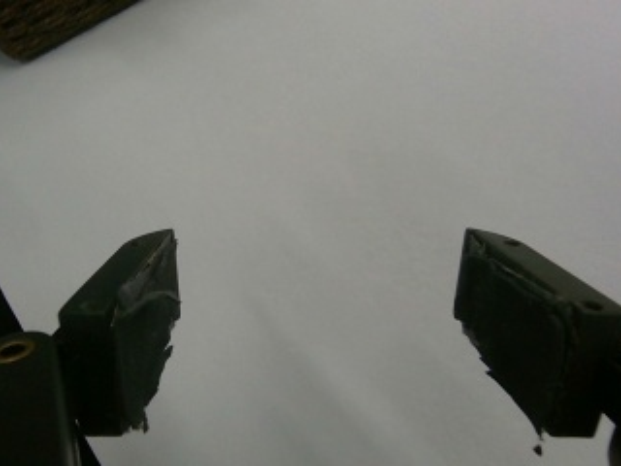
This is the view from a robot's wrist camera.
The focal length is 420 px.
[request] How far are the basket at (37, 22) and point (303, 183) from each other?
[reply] Approximately 0.225m.
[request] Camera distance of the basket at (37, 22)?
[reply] Its depth is about 0.277m.
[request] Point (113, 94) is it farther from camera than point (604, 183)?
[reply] Yes.
